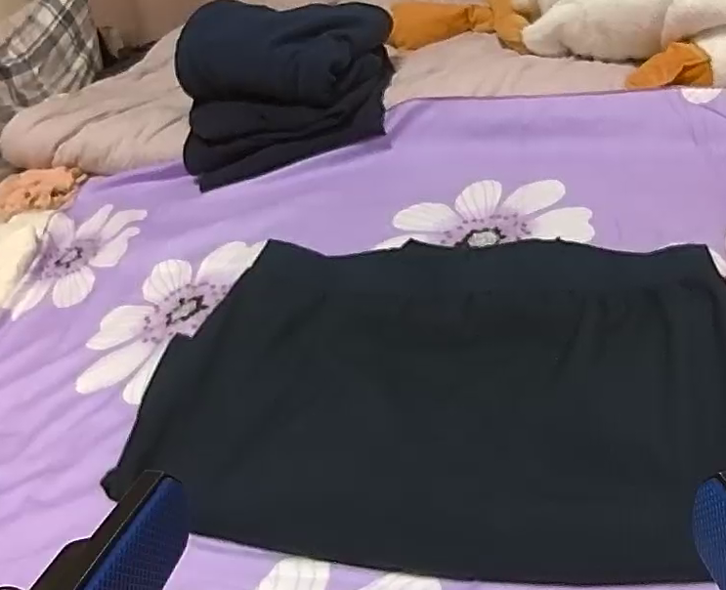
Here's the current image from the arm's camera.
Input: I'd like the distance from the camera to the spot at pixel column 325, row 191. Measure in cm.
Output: 78.2
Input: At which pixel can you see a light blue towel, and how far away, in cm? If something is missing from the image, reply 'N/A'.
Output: N/A
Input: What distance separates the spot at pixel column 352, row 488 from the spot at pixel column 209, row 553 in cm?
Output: 11.9
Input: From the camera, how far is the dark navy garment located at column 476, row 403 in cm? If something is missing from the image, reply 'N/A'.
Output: 43.9
